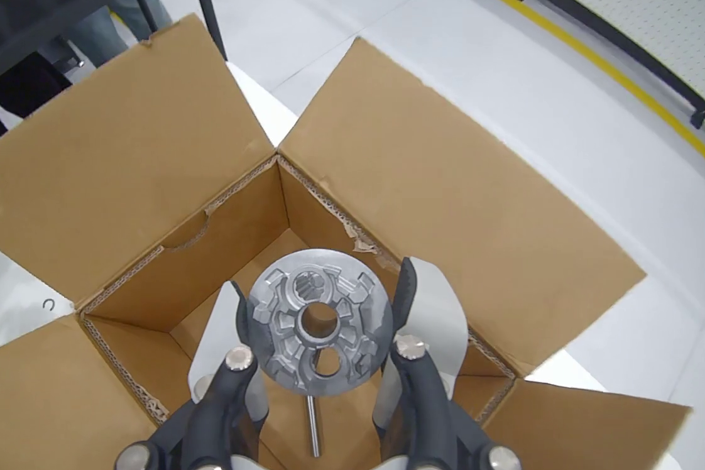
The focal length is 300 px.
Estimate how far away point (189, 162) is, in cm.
24.8
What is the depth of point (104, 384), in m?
0.224
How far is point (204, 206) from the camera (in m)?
0.271
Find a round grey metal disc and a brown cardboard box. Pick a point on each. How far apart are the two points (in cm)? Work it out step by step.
Round grey metal disc: pixel (301, 278), depth ≈ 11.3 cm
Brown cardboard box: pixel (144, 188), depth ≈ 23.8 cm
Difference across the image ≈ 15.4 cm
Depth difference = 23.8 - 11.3 = 12.5 cm
Straight-line distance = √(difference across the image² + depth difference²) = √(15.4² + 12.5²) = 19.8 cm
